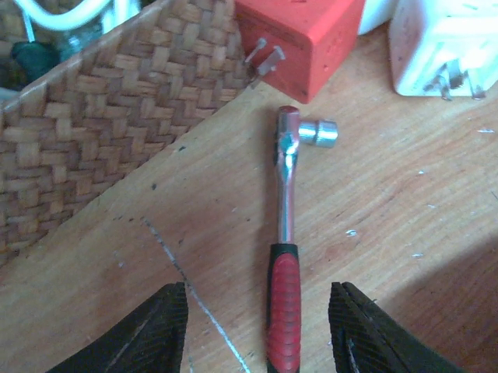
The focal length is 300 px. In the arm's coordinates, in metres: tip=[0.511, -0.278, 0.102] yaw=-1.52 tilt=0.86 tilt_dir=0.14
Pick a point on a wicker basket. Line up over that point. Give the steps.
Wicker basket: pixel (93, 116)
Spot straight below the gripper: (270, 305)
Gap right in the picture: about -0.079 m
Gap up in the picture: about 0.083 m
Picture right, in the arm's axes = (cos(yaw), sin(yaw)) = (cos(-1.52), sin(-1.52)) = (0.051, -0.999)
Picture up, in the arm's axes = (-sin(yaw), cos(yaw)) = (0.999, 0.051)
Move = gap right * picture right + gap up * picture up = -0.079 * (0.051, -0.999) + 0.083 * (0.999, 0.051) = (0.079, 0.083) m
New position = tip + move = (0.511, -0.278) + (0.079, 0.083) = (0.590, -0.195) m
Length of the move = sqrt(0.079^2 + 0.083^2) = 0.115 m
Already lined up (within 0.02 m)? 0.115 >= 0.02, so no
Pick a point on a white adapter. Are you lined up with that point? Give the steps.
White adapter: pixel (443, 47)
Spot straight below the gripper: (270, 305)
Gap right in the picture: about 0.098 m
Gap up in the picture: about 0.125 m
Picture right, in the arm's axes = (cos(yaw), sin(yaw)) = (cos(-1.52), sin(-1.52)) = (0.051, -0.999)
Picture up, in the arm's axes = (-sin(yaw), cos(yaw)) = (0.999, 0.051)
Move = gap right * picture right + gap up * picture up = 0.098 * (0.051, -0.999) + 0.125 * (0.999, 0.051) = (0.130, -0.092) m
New position = tip + move = (0.511, -0.278) + (0.130, -0.092) = (0.641, -0.370) m
Length of the move = sqrt(0.130^2 + (-0.092)^2) = 0.159 m
Lined up (within 0.02 m)? 0.159 >= 0.02, so no
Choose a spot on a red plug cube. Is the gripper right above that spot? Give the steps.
Red plug cube: pixel (311, 39)
Spot straight below the gripper: (270, 305)
Gap right in the picture: about 0.028 m
Gap up in the picture: about 0.126 m
Picture right, in the arm's axes = (cos(yaw), sin(yaw)) = (cos(-1.52), sin(-1.52)) = (0.051, -0.999)
Picture up, in the arm's axes = (-sin(yaw), cos(yaw)) = (0.999, 0.051)
Move = gap right * picture right + gap up * picture up = 0.028 * (0.051, -0.999) + 0.126 * (0.999, 0.051) = (0.127, -0.022) m
New position = tip + move = (0.511, -0.278) + (0.127, -0.022) = (0.638, -0.300) m
Length of the move = sqrt(0.127^2 + (-0.022)^2) = 0.129 m
Lined up (within 0.02 m)? 0.129 >= 0.02, so no
